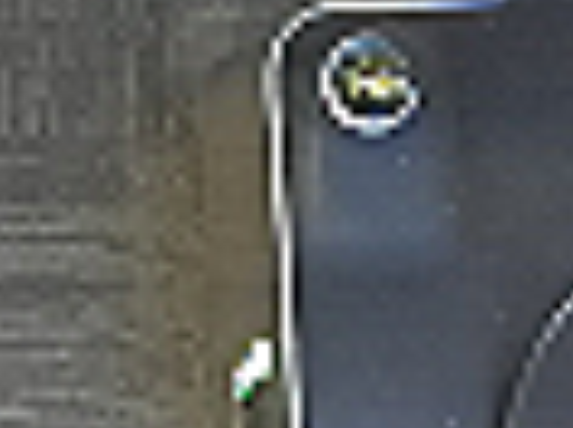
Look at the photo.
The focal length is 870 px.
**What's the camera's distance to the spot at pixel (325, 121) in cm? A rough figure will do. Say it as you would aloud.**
forty-eight centimetres

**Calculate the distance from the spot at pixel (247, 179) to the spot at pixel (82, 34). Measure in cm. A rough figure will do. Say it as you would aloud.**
thirty centimetres

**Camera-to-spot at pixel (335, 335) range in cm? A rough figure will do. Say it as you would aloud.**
forty-four centimetres

